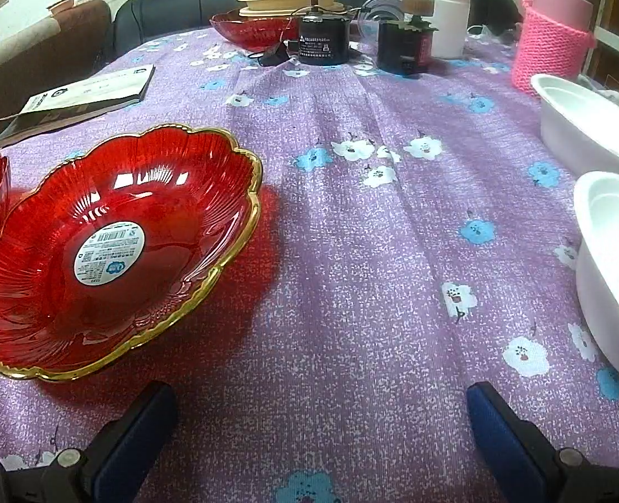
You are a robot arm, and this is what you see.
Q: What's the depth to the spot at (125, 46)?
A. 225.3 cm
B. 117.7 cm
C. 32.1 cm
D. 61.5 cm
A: B
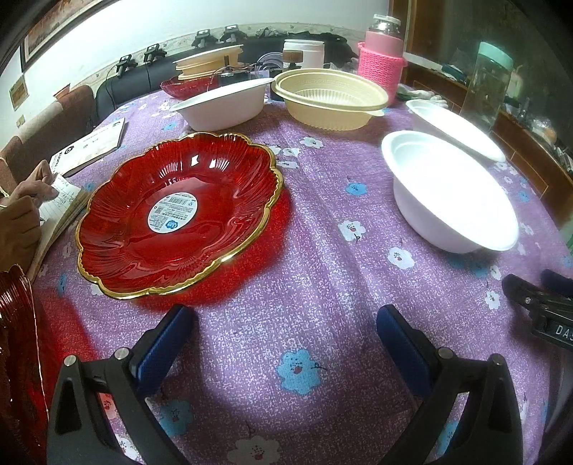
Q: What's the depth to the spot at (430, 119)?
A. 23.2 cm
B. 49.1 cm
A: A
